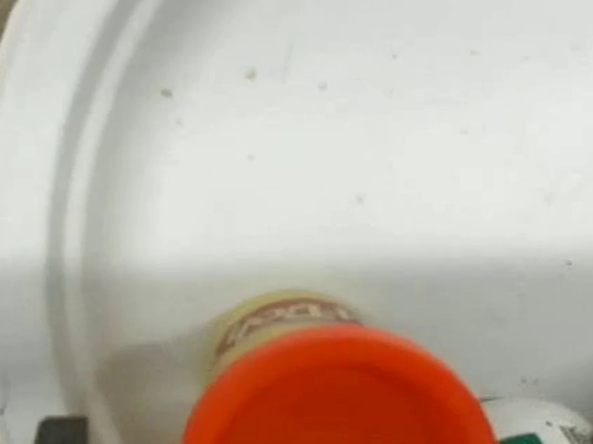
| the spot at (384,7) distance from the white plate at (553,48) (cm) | 3.3 |
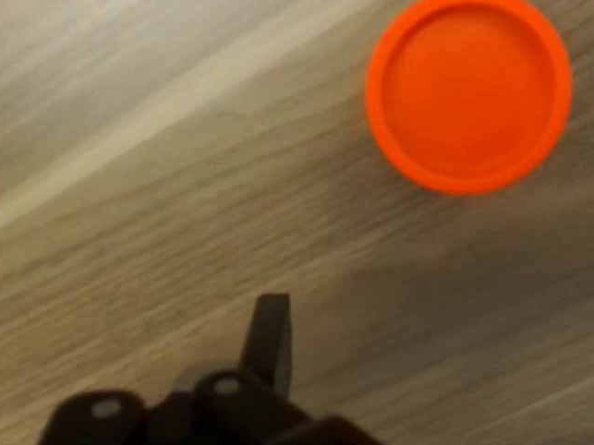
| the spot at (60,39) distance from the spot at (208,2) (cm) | 5.2 |
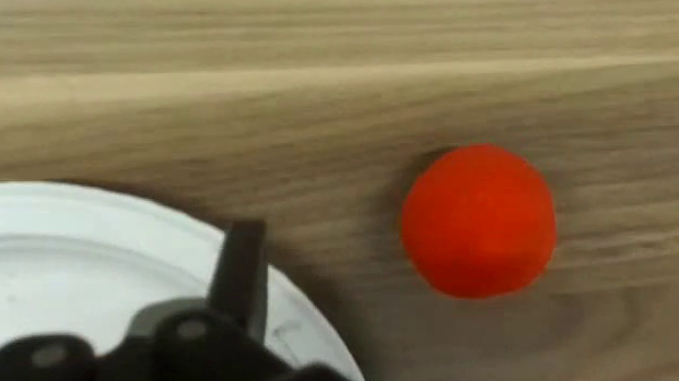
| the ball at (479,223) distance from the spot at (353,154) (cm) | 5.4 |
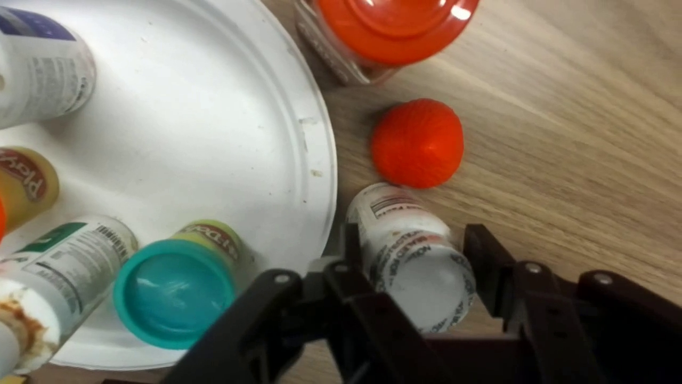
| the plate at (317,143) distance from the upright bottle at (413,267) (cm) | 7.9 |
